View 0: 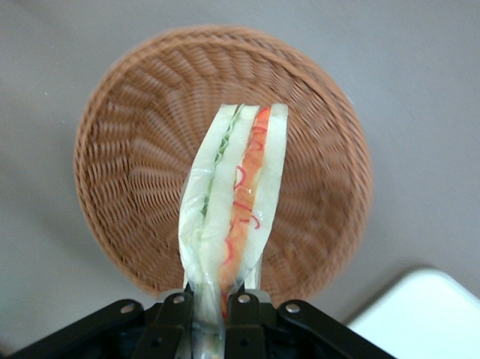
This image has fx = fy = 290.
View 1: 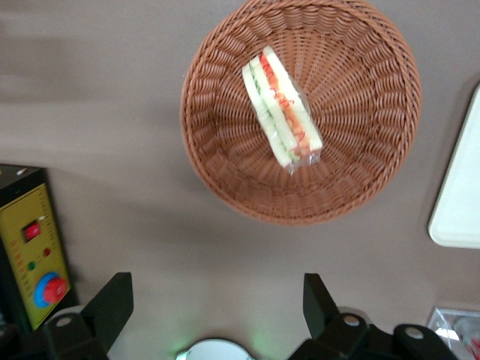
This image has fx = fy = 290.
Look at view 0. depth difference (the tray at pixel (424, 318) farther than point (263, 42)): 4.1 inches
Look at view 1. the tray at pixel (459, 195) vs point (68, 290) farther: point (68, 290)
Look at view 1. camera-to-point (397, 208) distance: 18.0 inches
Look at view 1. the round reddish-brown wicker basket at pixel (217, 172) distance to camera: 16.5 inches
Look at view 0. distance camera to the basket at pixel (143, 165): 13.0 inches
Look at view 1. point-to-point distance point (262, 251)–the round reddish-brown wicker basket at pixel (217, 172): 7.1 inches
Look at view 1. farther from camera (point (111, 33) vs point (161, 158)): point (161, 158)
